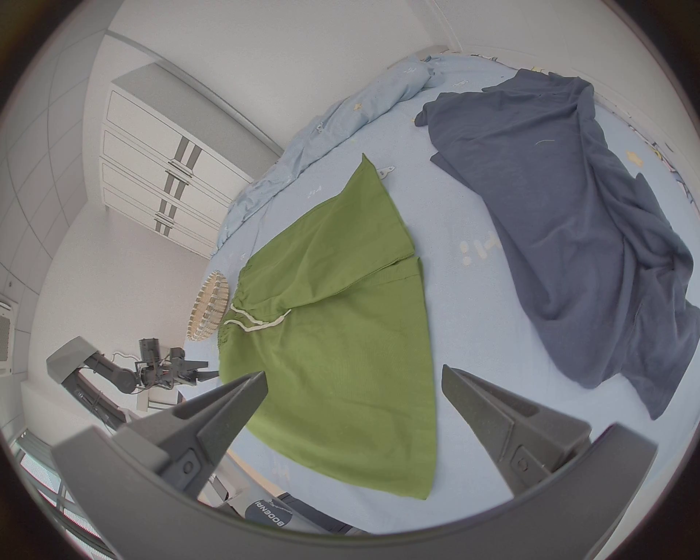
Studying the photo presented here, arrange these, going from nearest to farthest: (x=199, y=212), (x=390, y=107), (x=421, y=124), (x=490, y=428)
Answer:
(x=490, y=428), (x=421, y=124), (x=390, y=107), (x=199, y=212)

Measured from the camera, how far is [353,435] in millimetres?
176

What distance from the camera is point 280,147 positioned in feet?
4.781

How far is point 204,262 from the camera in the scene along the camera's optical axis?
219.0cm

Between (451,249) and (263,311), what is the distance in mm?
343

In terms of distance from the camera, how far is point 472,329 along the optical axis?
0.162 meters

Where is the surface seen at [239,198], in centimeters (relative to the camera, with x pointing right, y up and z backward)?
(-62.8, 47.3, -94.0)

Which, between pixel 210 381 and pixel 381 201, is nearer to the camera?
pixel 381 201

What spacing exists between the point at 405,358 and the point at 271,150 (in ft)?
6.437

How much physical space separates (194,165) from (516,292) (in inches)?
72.13

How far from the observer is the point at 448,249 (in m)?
0.209

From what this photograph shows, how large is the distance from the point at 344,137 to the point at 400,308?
0.625 metres

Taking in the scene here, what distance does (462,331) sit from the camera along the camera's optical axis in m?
0.167

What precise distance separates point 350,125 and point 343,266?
1.825ft

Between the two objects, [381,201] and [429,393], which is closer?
[429,393]

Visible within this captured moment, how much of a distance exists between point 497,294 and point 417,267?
9.2 centimetres

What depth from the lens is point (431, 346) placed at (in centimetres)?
18.0

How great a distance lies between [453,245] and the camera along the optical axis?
0.679 ft

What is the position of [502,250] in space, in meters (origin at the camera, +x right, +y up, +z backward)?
(0.166, 0.032, -0.168)

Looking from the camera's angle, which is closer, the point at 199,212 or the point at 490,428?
the point at 490,428

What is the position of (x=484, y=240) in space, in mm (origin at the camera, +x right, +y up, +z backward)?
(155, 46, -185)

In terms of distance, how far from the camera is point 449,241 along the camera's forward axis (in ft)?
0.695

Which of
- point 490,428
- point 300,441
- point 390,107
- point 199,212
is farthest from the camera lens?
point 199,212
